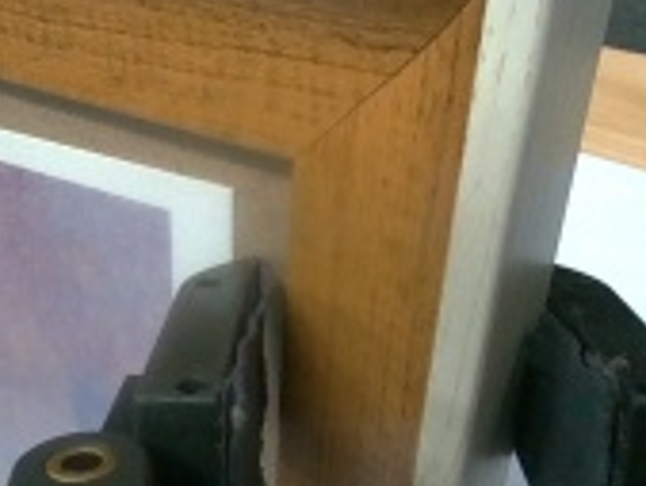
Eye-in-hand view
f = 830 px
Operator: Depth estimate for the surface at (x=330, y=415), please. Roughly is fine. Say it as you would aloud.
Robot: four inches
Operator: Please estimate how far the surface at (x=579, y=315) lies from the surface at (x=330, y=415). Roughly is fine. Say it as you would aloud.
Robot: one inch
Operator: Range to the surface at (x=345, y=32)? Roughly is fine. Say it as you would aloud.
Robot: three inches
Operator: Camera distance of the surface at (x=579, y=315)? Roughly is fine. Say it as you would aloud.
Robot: three inches
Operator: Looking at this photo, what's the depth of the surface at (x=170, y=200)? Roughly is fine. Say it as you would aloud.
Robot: four inches
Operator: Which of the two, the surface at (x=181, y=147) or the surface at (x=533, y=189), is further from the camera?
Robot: the surface at (x=181, y=147)
